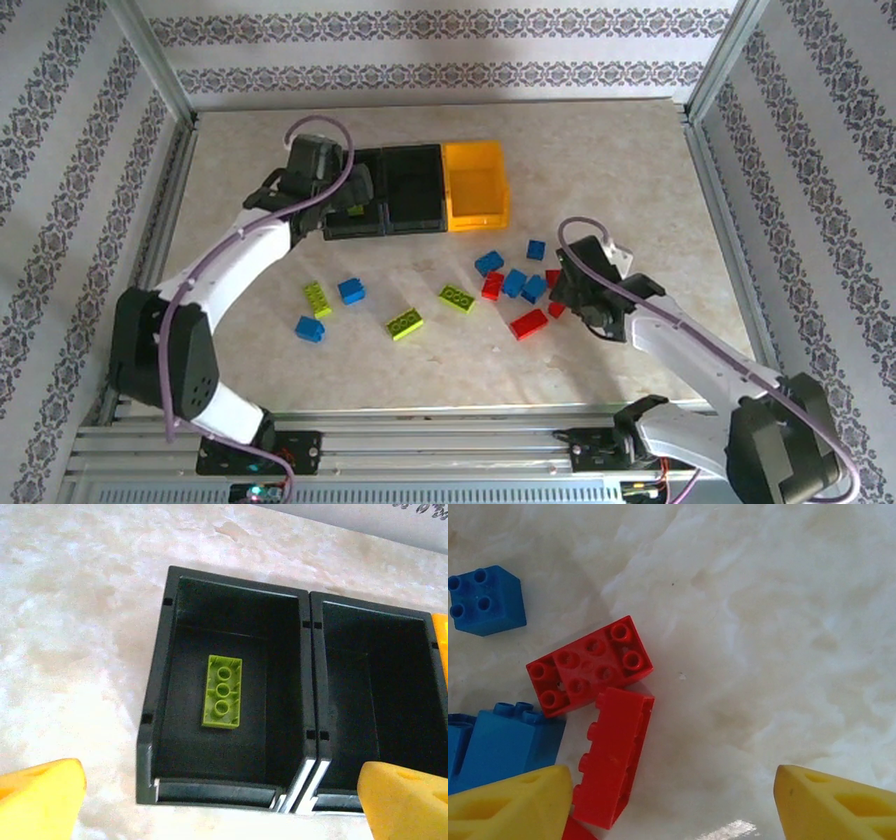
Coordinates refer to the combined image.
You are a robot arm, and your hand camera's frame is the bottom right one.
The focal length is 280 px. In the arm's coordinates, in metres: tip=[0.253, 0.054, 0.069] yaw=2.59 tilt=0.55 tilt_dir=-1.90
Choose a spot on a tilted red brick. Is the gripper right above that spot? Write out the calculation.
Tilted red brick: at (615, 755)
Where the gripper would land: (687, 747)
Gap right in the picture ≈ -0.030 m
Gap up in the picture ≈ 0.001 m
Picture right, in the arm's axes = (cos(yaw), sin(yaw)) = (cos(2.59), sin(2.59)) = (-0.852, 0.524)
Picture up, in the arm's axes = (-sin(yaw), cos(yaw)) = (-0.524, -0.852)
Move = gap right × picture right + gap up × picture up = -0.030 × (-0.852, 0.524) + 0.001 × (-0.524, -0.852) = (0.025, -0.017) m
Goal = tip + move = (0.253, 0.054) + (0.025, -0.017) = (0.278, 0.037) m
Length of the move = √(0.025² + (-0.017)²) = 0.030 m
Lined up (within 0.02 m)? 0.030 ≥ 0.02, so no
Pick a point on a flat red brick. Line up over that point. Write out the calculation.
Flat red brick: at (591, 666)
Where the gripper would land: (687, 747)
Gap right in the picture ≈ -0.048 m
Gap up in the picture ≈ 0.043 m
Picture right, in the arm's axes = (cos(yaw), sin(yaw)) = (cos(2.59), sin(2.59)) = (-0.852, 0.524)
Picture up, in the arm's axes = (-sin(yaw), cos(yaw)) = (-0.524, -0.852)
Move = gap right × picture right + gap up × picture up = -0.048 × (-0.852, 0.524) + 0.043 × (-0.524, -0.852) = (0.018, -0.062) m
Goal = tip + move = (0.253, 0.054) + (0.018, -0.062) = (0.271, -0.008) m
Length of the move = √(0.018² + (-0.062)²) = 0.065 m
Lined up before moving (within 0.02 m)? 0.065 ≥ 0.02, so no
